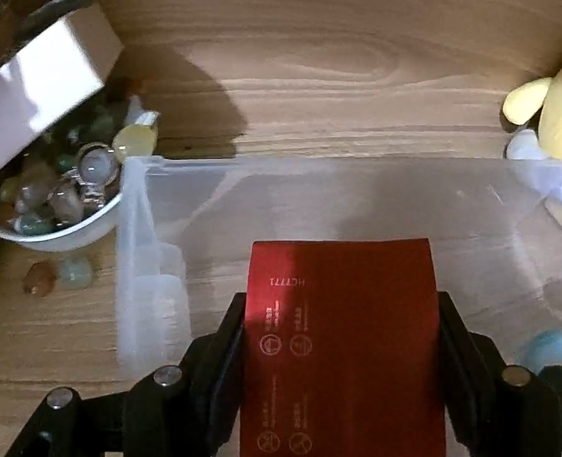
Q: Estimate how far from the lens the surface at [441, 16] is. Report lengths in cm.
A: roughly 20.9 cm
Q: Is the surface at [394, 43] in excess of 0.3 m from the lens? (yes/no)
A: no
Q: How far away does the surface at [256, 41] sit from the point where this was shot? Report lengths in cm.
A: roughly 20.7 cm
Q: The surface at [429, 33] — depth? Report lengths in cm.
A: roughly 22.0 cm
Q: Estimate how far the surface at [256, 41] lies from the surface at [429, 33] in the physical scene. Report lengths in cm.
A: roughly 11.6 cm
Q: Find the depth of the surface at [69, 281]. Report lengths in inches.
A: roughly 7.2 in
